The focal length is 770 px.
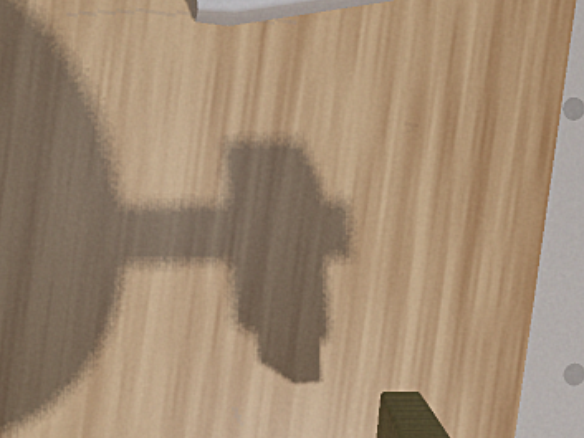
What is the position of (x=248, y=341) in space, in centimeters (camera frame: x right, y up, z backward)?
(-0.8, -2.3, -14.3)

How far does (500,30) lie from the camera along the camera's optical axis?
0.497 feet

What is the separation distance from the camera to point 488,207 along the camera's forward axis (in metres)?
0.151

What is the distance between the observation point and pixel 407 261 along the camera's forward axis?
5.84 inches

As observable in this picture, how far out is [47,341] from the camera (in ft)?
0.445

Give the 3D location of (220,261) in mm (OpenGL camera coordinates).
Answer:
(-13, -8, -142)

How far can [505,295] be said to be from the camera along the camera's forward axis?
152mm

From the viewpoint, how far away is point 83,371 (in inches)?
5.39

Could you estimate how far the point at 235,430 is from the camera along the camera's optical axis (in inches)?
5.60

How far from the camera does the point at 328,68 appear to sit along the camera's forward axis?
0.477ft

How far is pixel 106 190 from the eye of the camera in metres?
0.138
